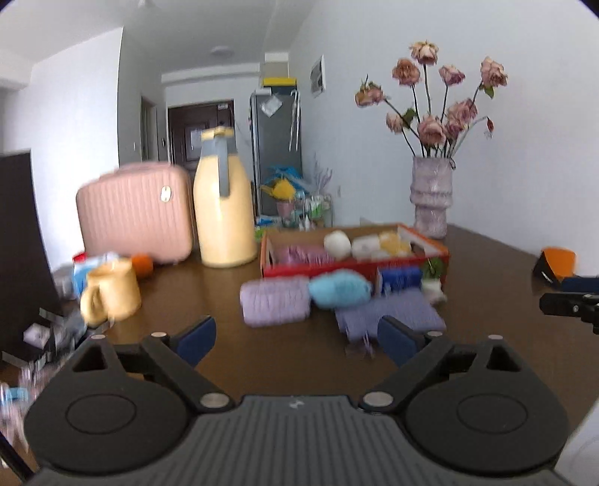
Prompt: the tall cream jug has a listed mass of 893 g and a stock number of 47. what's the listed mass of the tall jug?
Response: 893 g

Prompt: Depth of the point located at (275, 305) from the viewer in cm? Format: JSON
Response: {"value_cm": 37.4}

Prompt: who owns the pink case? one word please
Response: unknown

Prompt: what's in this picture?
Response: a gripper reaches over a dark brown table with a tray of assorted items, folded cloths, a yellow mug, a tall cream jug, a pink case and a vase of dusty pink flowers in a white-walled room.

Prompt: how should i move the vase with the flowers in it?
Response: hold it steady around the body and keep it upright so it doesn't tip over or knock the blooms.

